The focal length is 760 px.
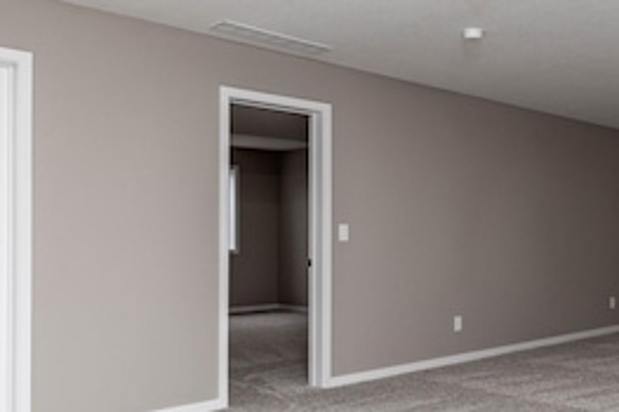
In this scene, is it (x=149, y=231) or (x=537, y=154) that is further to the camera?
(x=537, y=154)

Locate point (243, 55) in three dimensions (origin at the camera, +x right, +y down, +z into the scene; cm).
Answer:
(-40, -100, 533)

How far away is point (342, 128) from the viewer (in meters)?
5.80

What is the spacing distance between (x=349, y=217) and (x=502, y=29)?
6.12 ft

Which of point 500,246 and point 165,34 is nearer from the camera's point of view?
point 165,34

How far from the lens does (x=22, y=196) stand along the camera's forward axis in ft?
14.4

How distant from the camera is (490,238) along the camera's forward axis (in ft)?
22.5

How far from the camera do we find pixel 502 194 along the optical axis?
698cm

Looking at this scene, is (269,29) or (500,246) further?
(500,246)

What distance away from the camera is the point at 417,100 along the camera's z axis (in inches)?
249

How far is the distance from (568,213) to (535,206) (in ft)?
1.98

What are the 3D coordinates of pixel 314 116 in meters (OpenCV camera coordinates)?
(0.07, -0.65, 5.72)

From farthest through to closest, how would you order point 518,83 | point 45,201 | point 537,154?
point 537,154 > point 518,83 > point 45,201

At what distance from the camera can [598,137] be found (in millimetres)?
8130

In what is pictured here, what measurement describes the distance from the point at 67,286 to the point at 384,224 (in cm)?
246

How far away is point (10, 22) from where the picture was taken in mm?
4420

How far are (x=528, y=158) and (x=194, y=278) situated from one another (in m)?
3.73

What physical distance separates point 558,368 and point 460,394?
1.33 meters

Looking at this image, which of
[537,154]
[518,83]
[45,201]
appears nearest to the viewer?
[45,201]

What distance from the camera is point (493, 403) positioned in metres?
4.86

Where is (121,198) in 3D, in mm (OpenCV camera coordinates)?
(-1063, -33, 4751)

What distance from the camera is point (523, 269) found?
717 cm

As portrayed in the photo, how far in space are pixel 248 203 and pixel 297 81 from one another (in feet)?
20.1
